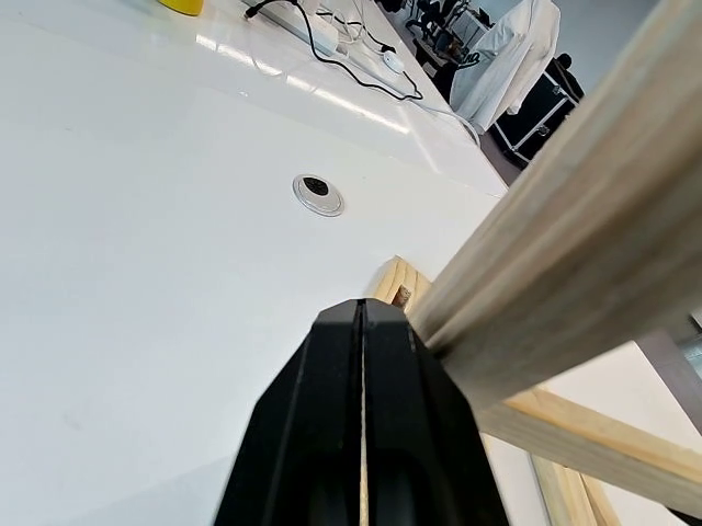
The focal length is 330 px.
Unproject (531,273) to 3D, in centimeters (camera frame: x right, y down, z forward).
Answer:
(3.3, -0.3, 6.2)

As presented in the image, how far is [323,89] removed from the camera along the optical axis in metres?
0.53

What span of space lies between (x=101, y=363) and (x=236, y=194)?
0.17 m

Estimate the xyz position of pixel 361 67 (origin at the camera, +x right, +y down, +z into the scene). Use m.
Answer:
(0.006, -0.456, 0.689)

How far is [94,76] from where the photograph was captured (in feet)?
0.93

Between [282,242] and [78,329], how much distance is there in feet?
0.50

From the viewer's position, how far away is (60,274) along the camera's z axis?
0.18 meters

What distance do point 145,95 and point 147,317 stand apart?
0.23 meters

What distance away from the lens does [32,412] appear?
5.70 inches

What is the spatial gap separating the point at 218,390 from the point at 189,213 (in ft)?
0.46

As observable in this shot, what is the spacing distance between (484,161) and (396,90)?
25.9 centimetres

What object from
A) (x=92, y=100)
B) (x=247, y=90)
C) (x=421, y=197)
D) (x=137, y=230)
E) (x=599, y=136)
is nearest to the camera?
(x=599, y=136)

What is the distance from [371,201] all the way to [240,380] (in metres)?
0.28

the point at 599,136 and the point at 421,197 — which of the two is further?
the point at 421,197

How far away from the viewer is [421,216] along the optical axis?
45.5 centimetres

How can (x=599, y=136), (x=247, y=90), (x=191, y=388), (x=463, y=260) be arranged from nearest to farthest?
1. (x=599, y=136)
2. (x=463, y=260)
3. (x=191, y=388)
4. (x=247, y=90)

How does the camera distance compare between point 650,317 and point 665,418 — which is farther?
point 665,418

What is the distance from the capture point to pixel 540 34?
161.3 centimetres

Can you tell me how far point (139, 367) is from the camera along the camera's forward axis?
7.00 inches

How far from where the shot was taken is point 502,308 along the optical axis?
69mm

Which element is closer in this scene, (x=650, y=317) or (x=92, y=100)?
(x=650, y=317)

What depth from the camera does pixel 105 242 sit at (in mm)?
207

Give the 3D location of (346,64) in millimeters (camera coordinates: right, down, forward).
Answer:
(-24, -436, 649)
